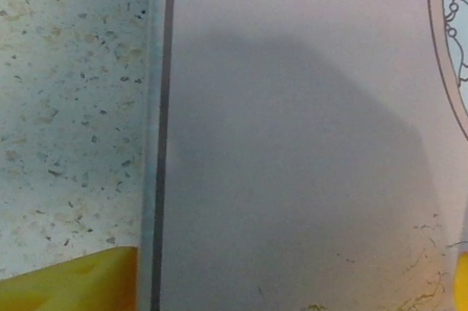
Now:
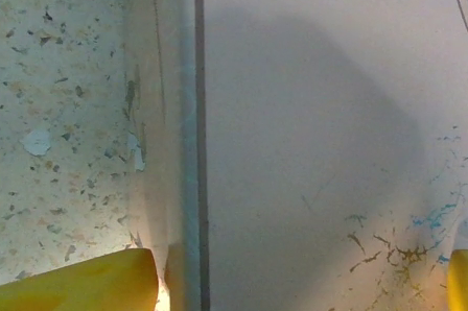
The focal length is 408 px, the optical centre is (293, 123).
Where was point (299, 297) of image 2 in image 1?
out of view
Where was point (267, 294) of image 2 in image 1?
out of view
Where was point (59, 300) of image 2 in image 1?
on the gripper
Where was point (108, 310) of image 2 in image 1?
on the gripper
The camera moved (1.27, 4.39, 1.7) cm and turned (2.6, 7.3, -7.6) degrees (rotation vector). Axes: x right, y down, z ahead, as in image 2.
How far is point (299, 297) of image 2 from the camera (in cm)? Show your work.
In image 1: out of view, so can't triangulate
Depth ≈ 7.9 cm
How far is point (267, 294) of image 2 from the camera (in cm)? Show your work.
In image 1: out of view, so can't triangulate
Depth ≈ 7.6 cm
